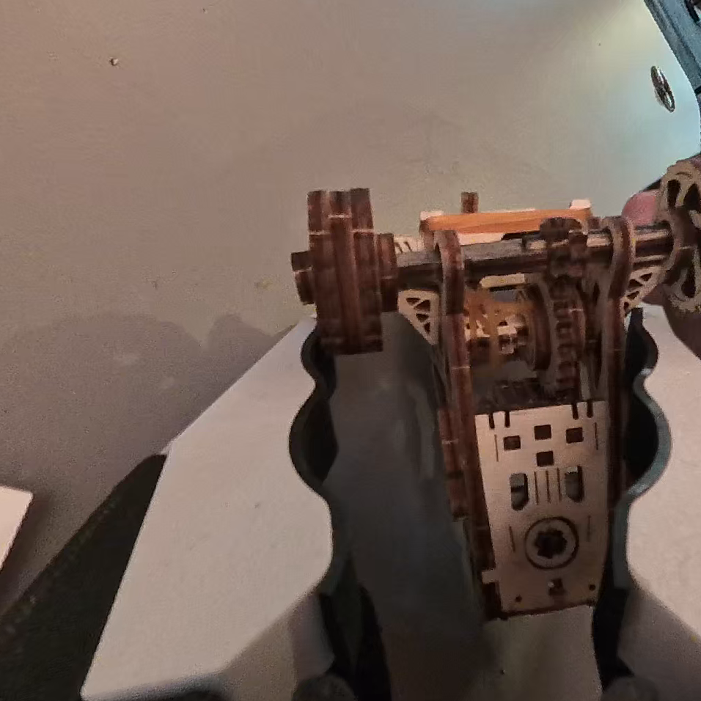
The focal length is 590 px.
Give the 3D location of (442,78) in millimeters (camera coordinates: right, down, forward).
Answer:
(39, -104, 230)

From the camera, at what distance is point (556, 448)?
11.6cm

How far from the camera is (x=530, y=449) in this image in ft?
0.384

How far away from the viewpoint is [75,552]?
0.083 meters

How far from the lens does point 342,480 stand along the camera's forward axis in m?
0.151

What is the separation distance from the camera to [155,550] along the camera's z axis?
81mm

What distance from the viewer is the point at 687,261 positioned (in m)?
0.108

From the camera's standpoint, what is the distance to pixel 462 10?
0.830 ft

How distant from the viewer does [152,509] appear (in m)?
0.087

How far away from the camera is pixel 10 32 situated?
5.45 inches
